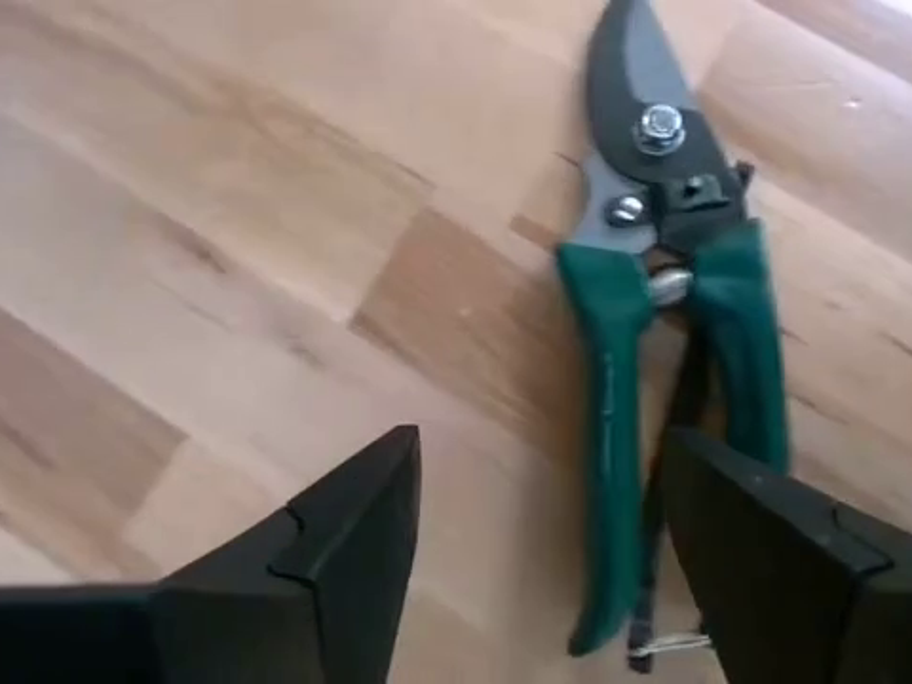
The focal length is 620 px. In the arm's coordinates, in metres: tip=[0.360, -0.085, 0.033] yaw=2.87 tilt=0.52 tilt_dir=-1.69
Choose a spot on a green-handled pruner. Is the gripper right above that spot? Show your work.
Green-handled pruner: at (612, 380)
Going straight down, the gripper lands at: (550, 442)
Error right in the picture ~ 0.014 m
Error up in the picture ~ 0.014 m
Picture right, in the arm's axes = (cos(yaw), sin(yaw)) = (cos(2.87), sin(2.87)) = (-0.963, 0.268)
Picture up, in the arm's axes = (-sin(yaw), cos(yaw)) = (-0.268, -0.963)
Move = error right * picture right + error up * picture up = 0.014 * (-0.963, 0.268) + 0.014 * (-0.268, -0.963) = (-0.017, -0.010) m
New position = tip + move = (0.360, -0.085) + (-0.017, -0.010) = (0.343, -0.095) m
Distance to move = sqrt((-0.017)**2 + (-0.010)**2) = 0.01972 m
Lined up (within 0.02 m)? 0.01972 < 0.02, so yes
